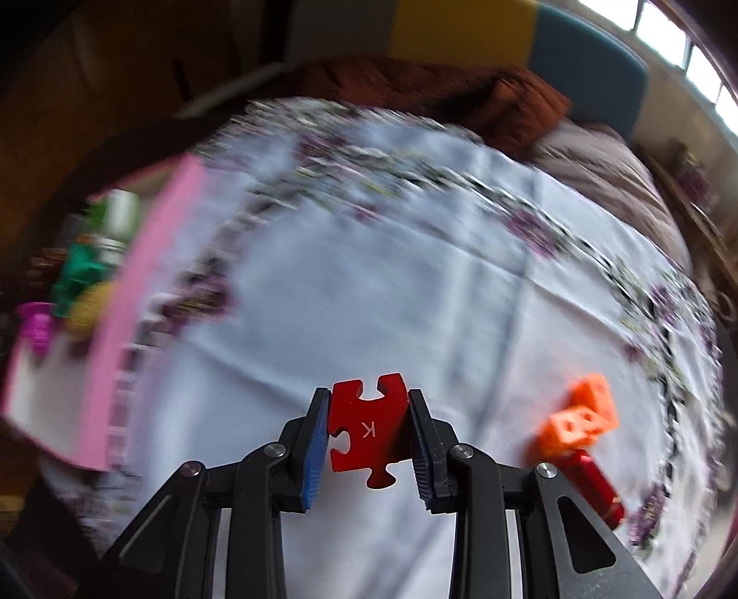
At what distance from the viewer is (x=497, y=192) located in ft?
0.77

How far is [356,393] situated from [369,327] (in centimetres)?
6.1

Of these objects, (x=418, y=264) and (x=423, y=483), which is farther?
(x=418, y=264)

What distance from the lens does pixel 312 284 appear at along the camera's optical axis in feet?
0.58

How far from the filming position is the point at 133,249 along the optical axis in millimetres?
149

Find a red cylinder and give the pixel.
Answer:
(595, 484)

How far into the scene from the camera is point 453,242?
0.658 feet

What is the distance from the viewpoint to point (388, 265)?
187 millimetres

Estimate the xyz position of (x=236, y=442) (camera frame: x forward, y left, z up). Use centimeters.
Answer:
(13.0, 6.9, -6.4)

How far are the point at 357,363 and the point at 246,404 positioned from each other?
66 millimetres

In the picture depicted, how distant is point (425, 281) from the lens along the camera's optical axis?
0.18 meters

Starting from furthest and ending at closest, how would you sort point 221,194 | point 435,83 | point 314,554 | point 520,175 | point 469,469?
1. point 435,83
2. point 520,175
3. point 221,194
4. point 314,554
5. point 469,469

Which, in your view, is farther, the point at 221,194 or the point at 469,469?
the point at 221,194

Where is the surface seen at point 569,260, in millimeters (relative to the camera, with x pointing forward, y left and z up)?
(204, -182, 56)

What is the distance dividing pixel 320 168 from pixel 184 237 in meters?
0.14

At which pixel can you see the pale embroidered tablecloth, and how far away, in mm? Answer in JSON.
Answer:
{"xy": [392, 286], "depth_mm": 180}

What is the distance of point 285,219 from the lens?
0.657 feet

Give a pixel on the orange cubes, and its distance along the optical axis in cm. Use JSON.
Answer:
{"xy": [581, 417], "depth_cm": 12.5}

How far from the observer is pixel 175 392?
0.14 metres

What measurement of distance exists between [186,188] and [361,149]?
182mm
